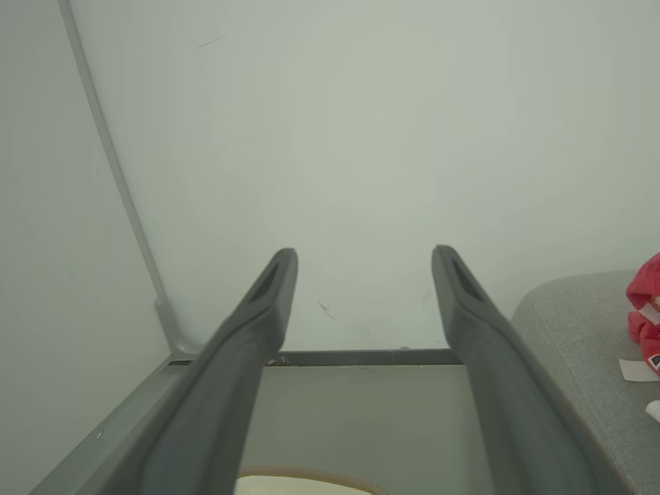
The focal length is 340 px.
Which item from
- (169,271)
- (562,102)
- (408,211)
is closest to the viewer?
(562,102)

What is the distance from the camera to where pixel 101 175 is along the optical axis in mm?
972

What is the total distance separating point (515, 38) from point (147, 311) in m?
1.152

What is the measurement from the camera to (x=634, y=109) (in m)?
0.621

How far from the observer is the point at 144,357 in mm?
1014

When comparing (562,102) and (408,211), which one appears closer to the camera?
(562,102)

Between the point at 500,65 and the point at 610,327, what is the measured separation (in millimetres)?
526

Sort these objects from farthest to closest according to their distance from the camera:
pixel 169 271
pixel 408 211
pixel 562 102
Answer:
pixel 169 271 → pixel 408 211 → pixel 562 102

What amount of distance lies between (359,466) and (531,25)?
3.049 ft

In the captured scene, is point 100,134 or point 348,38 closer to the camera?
point 348,38

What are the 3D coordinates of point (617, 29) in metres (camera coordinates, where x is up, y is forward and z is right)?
(0.387, 0.588, 0.508)

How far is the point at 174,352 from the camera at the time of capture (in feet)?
3.672

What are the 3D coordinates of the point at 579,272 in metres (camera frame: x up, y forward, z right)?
(-0.057, 0.751, 0.573)

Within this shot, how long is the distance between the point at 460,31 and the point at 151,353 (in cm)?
114.5

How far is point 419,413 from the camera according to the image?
0.795 meters

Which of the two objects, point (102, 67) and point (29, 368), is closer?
point (29, 368)

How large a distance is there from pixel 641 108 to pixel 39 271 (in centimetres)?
128.6

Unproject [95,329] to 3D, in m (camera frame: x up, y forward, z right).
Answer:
(-0.213, 0.887, -0.606)

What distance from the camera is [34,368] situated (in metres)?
0.735

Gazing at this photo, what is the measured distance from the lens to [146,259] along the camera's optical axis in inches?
42.51

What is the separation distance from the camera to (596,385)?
0.329 m

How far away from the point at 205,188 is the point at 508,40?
77.3 centimetres

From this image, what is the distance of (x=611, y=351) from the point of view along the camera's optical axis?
13.83 inches
